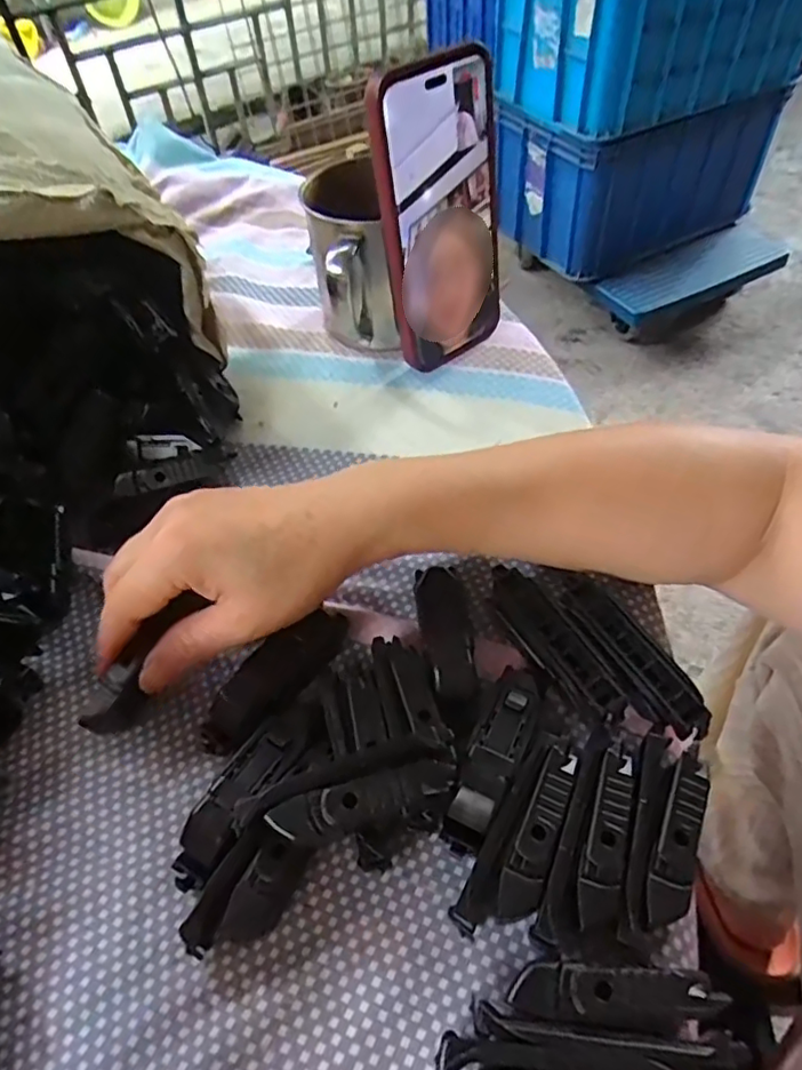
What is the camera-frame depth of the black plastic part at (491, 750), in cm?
25.6
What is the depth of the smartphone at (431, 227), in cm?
36.8
